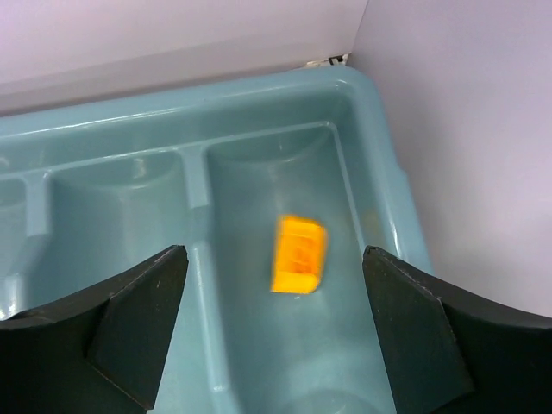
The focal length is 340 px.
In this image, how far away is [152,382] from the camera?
4.37 inches

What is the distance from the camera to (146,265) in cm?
11.9

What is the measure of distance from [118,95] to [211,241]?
15.7 cm

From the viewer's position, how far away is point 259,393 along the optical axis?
250 mm

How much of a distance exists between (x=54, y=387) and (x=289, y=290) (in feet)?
0.711

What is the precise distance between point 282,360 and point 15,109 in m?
0.293

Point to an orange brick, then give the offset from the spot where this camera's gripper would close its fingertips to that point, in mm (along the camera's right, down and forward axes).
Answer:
(298,254), offset (21, 19, 124)

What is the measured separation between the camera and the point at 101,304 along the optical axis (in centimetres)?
8.4

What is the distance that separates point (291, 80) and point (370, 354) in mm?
209

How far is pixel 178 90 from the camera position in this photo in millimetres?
244

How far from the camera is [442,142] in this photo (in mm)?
221

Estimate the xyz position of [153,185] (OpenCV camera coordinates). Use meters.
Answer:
(-0.106, -0.018, 0.302)

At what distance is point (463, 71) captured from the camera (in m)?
0.183

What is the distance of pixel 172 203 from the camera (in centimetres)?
29.7

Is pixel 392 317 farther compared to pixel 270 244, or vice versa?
pixel 270 244

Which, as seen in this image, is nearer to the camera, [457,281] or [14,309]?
[14,309]

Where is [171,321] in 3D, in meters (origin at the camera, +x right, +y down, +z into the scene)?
(-0.039, 0.044, 0.130)

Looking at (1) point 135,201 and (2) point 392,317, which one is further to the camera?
(1) point 135,201
